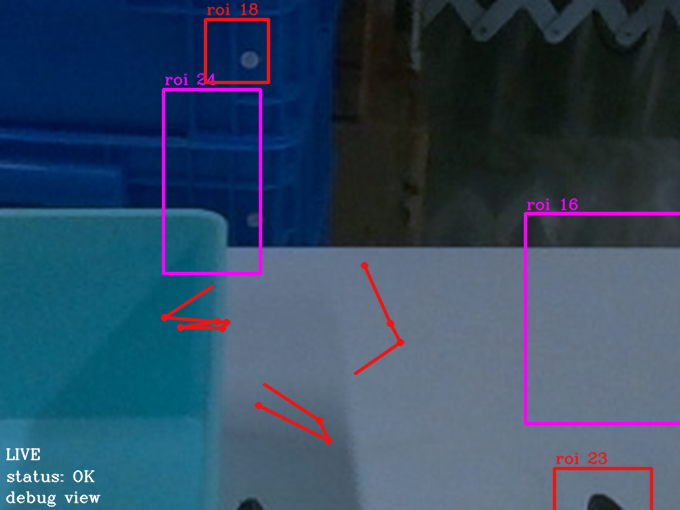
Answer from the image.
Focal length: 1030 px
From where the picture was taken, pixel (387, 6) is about 1.192 metres away.
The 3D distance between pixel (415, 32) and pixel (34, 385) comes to 1.134 metres.
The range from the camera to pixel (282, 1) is 0.614 metres.
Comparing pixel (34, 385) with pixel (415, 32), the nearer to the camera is pixel (34, 385).
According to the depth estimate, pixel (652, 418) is 0.484 metres from the camera.
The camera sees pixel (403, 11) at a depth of 1.486 metres.
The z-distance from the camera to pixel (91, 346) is 0.435 metres.
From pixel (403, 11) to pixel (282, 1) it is 0.902 metres.
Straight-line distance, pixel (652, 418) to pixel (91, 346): 0.259 metres.
